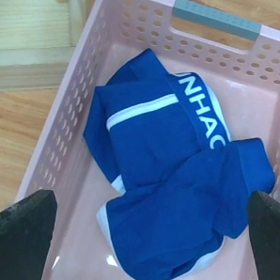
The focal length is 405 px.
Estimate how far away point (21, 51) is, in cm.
35.6
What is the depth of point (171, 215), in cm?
33.6
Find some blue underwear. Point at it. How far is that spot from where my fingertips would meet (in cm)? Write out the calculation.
Where the fingertips would meet: pixel (151, 201), depth ≈ 14.9 cm
Blue underwear: pixel (176, 175), depth ≈ 34.7 cm
Ahead = object depth − fingertip depth = 34.7 − 14.9 = 19.8 cm
Right of the fingertips ≈ 1.4 cm
Down from the fingertips ≈ 0.4 cm
Total distance = √(ahead² + right² + down²) = √(19.8² + 1.4² + 0.4²) = 19.9 cm
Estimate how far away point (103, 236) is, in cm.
36.9
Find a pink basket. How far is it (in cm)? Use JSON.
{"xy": [55, 141], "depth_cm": 32.7}
